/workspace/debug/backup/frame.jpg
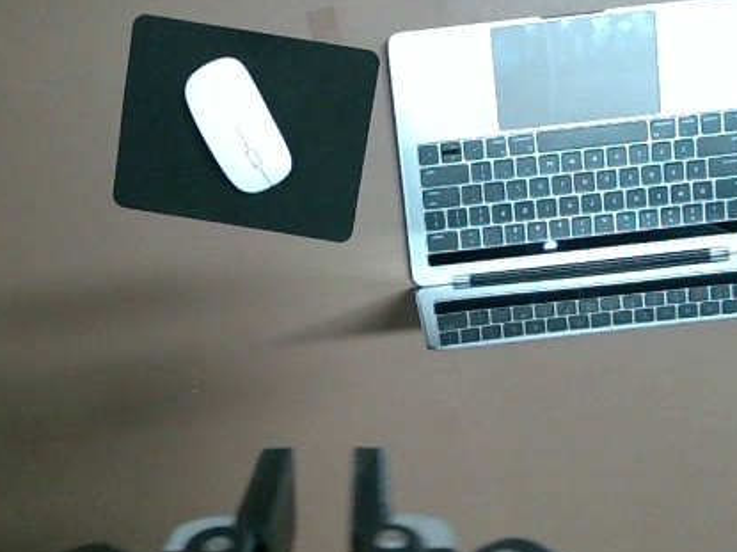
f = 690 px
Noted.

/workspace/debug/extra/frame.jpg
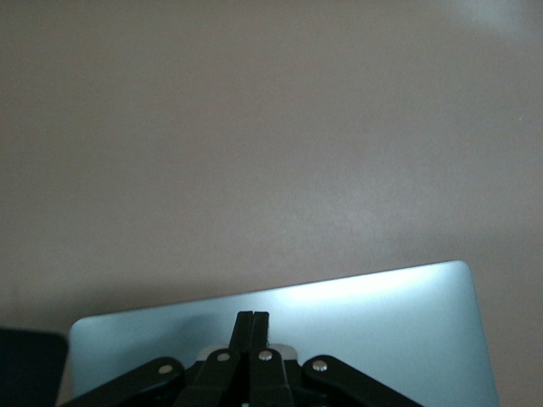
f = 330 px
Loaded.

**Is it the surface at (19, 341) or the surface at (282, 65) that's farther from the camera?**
The surface at (282, 65).

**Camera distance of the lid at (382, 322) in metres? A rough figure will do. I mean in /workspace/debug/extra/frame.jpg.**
0.25 m.

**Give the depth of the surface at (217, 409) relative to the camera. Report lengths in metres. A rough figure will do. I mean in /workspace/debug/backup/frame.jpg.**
0.62 m.

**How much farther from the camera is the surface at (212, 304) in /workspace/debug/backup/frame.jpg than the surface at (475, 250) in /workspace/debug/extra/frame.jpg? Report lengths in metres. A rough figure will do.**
0.32 m.

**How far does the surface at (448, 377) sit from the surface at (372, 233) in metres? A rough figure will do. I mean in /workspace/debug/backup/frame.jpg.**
0.14 m.

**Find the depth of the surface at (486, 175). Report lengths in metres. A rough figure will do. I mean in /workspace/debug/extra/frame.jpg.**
0.29 m.

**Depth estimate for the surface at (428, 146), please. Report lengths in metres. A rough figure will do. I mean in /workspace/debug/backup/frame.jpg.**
0.56 m.

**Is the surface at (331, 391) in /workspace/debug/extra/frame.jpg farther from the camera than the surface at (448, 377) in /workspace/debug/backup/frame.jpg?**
No.

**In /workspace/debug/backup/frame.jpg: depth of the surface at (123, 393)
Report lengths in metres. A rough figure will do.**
0.62 m.

